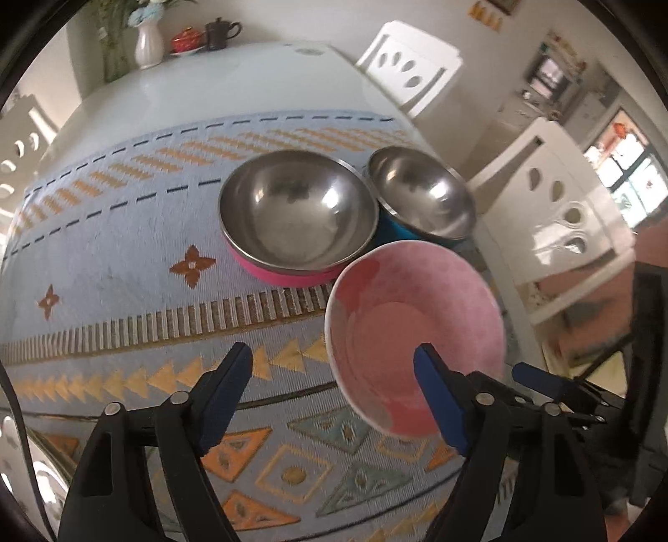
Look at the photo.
the patterned cloth at (125, 259) depth estimate: 18.0 cm
est. distance the patterned cloth at (125, 259) to the pink bowl at (417, 308): 26.9 cm
direct distance the surface at (228, 332)–the surface at (514, 317): 29.4 cm
distance camera to the surface at (375, 432): 16.7 cm
nearer to lens (the surface at (276, 383) / the pink bowl at (417, 308)): The surface at (276, 383)
closer to camera (the surface at (514, 317) vs the surface at (292, 407)): The surface at (292, 407)
the surface at (271, 334) depth (from camera): 18.4 cm
depth of the surface at (421, 489): 14.8 cm
